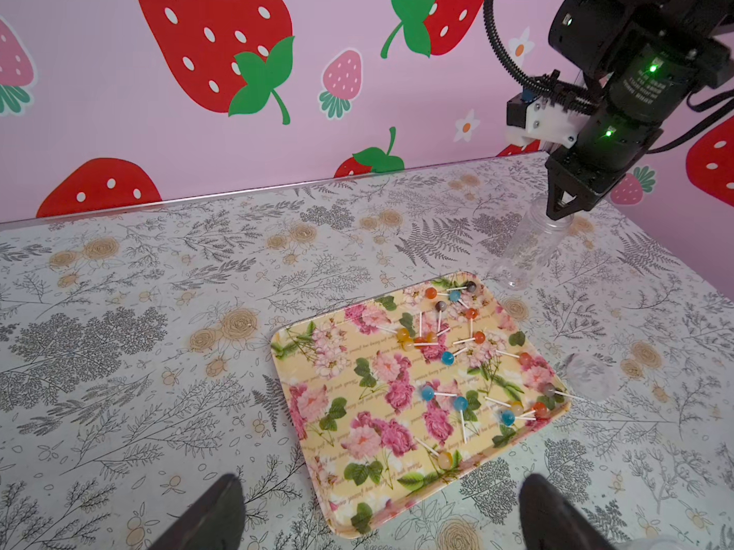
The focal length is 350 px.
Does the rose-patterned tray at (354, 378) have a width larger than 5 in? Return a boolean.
true
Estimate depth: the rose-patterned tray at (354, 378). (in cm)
38
